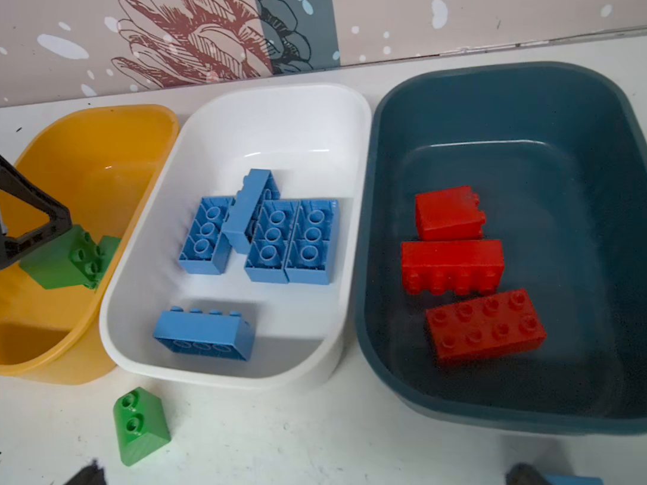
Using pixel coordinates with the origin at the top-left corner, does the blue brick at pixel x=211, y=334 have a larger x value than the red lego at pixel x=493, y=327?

No

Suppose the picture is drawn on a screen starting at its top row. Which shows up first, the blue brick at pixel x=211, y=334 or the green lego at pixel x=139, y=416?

The blue brick

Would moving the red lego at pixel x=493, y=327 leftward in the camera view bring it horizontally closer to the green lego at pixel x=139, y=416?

Yes

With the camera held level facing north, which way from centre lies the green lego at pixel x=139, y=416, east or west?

West

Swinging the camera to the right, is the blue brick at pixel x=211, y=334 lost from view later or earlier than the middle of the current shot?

Earlier

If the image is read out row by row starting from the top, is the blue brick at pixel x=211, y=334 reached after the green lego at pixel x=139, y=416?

No

